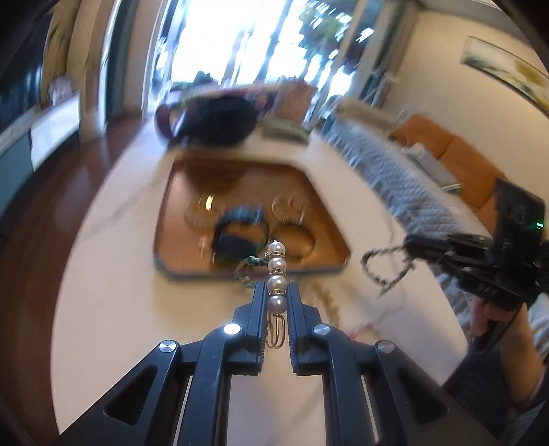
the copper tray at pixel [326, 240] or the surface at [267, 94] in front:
The copper tray at pixel [326, 240].
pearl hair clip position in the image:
[276, 274]
